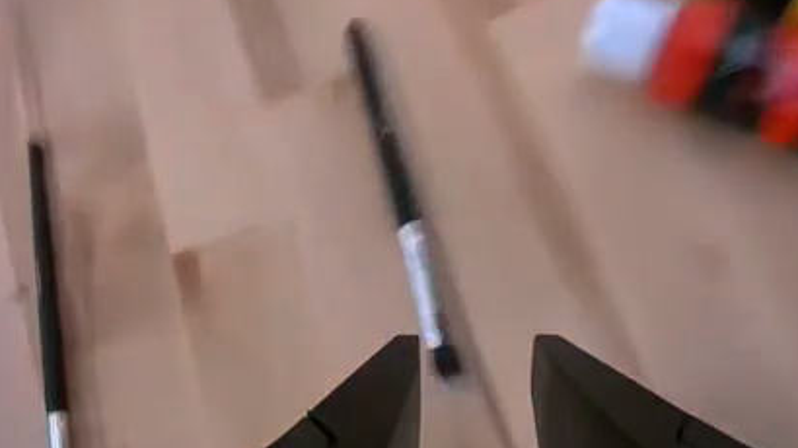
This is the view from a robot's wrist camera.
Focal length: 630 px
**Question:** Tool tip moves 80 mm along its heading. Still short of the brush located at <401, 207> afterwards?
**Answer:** Yes

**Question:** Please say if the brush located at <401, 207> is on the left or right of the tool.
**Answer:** Left

